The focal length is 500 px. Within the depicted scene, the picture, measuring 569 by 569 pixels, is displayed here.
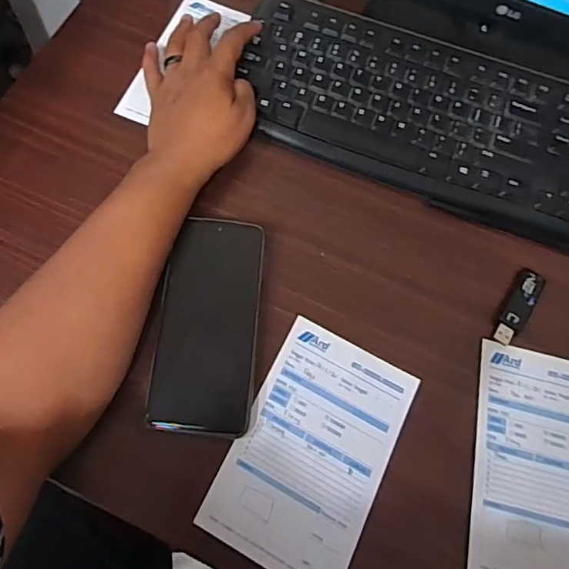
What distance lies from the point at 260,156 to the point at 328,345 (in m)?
0.179

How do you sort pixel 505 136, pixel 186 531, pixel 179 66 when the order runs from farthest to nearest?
pixel 505 136 → pixel 179 66 → pixel 186 531

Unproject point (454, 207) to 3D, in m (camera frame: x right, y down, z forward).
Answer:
(0.149, -0.071, 0.449)

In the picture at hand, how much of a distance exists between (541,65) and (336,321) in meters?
0.348

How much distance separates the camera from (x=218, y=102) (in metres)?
0.386

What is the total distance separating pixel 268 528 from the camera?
1.239ft

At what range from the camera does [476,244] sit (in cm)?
45.0

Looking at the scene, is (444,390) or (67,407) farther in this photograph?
(444,390)

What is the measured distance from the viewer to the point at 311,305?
419 mm

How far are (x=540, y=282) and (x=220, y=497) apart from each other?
1.009 ft

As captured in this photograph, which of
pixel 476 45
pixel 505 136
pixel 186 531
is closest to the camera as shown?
pixel 186 531

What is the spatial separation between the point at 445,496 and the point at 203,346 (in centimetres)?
20.5

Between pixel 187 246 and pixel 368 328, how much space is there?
16.4 centimetres

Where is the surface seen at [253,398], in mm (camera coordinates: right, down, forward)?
(-25, 84, 393)

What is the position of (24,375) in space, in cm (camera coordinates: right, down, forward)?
(-16.2, 5.5, 30.9)

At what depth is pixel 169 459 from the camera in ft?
1.250

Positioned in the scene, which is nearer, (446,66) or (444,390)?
(444,390)

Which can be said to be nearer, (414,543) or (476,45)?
(414,543)

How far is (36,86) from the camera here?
43.7 cm

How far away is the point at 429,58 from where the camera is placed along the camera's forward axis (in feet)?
1.505

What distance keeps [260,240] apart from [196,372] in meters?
0.116

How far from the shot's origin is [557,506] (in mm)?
405

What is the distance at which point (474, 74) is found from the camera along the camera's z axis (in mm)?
460
